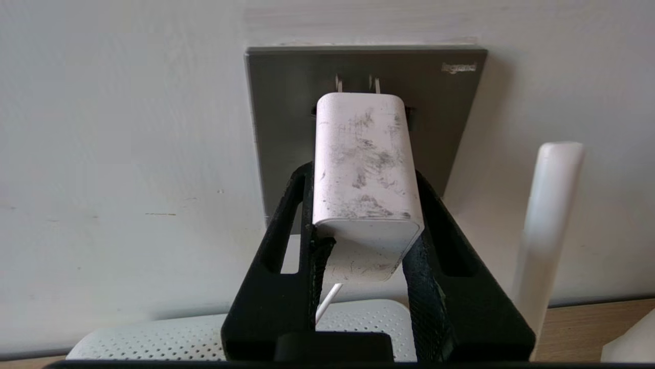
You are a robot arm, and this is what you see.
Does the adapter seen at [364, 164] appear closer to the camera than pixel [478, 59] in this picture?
Yep.
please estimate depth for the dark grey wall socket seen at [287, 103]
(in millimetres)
~126mm.
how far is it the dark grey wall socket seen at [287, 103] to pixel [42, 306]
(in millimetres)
~205mm.
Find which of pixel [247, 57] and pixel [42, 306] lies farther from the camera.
Pixel [42, 306].
